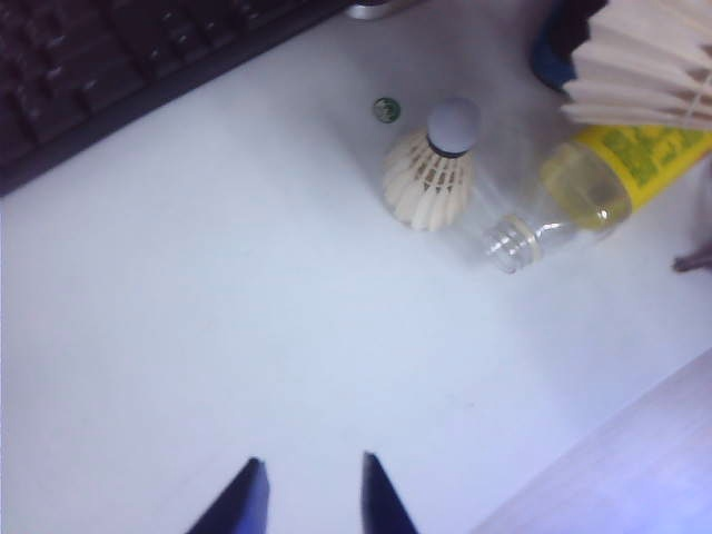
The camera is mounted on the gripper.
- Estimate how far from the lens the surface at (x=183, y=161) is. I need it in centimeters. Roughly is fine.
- 32 cm
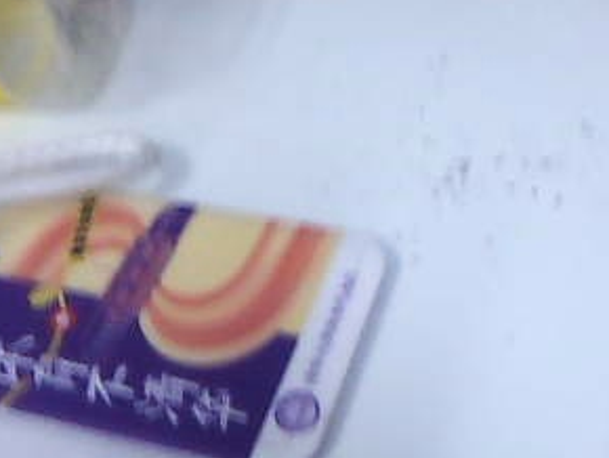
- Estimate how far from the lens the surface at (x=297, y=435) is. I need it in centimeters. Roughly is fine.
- 21 cm
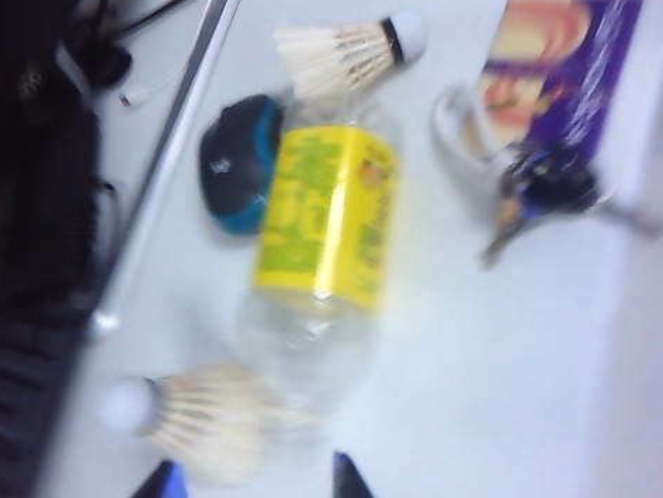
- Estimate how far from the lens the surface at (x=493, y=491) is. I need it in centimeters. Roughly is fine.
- 27 cm
